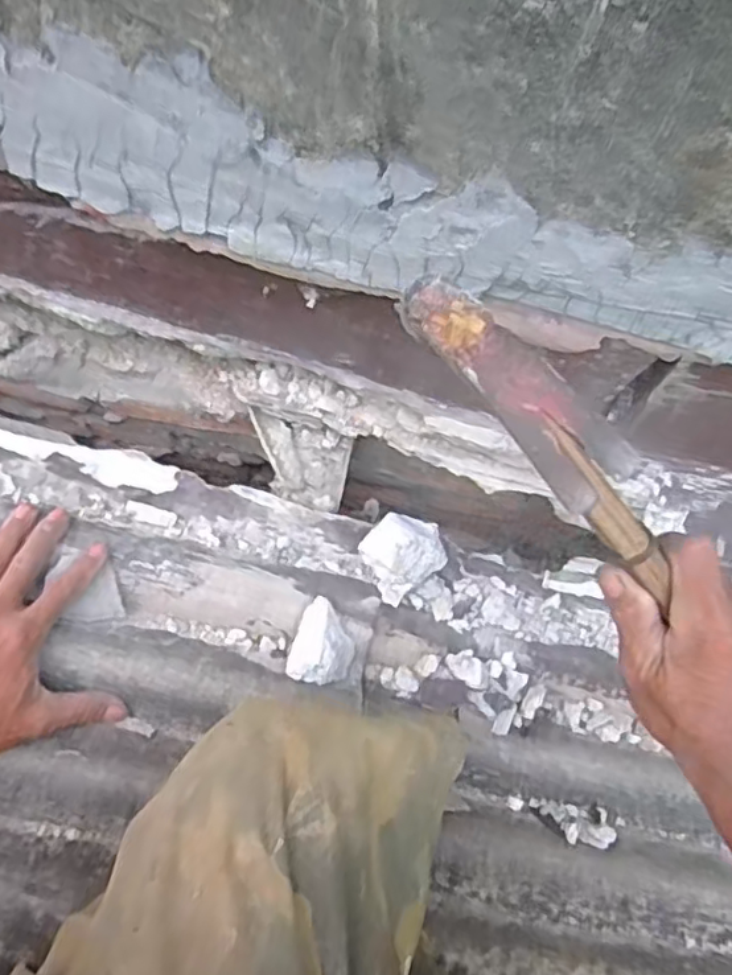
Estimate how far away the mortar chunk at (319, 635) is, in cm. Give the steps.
Edge pixels: (327, 599), (297, 681)
True size: about 6.7 cm
Size in pixels = sqrt((327 - 297)^2 + (681 - 599)^2) = 87 px
Focal length: about 750 px
Depth = focal length * true size / size in pixels = 750 * 6.7 / 87 = 57.8 cm
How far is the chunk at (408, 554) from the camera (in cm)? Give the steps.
Edge pixels: (373, 577), (436, 525)
True size: about 6.4 cm
Size in pixels = sqrt((436 - 373)^2 + (577 - 525)^2) = 82 px
Depth = focal length * true size / size in pixels = 750 * 6.4 / 82 = 58.5 cm
